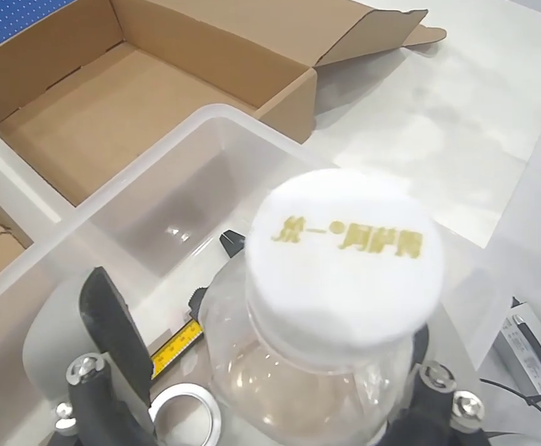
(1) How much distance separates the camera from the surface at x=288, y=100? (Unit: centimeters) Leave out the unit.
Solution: 26.2
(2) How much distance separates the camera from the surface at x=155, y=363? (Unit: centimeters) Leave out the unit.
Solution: 19.4
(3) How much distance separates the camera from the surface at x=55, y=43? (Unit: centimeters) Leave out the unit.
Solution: 37.6
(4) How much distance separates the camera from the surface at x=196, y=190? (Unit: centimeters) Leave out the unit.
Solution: 21.6
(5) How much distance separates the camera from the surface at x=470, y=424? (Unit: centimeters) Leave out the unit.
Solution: 6.9
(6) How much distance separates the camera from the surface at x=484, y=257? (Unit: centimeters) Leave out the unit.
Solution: 13.9
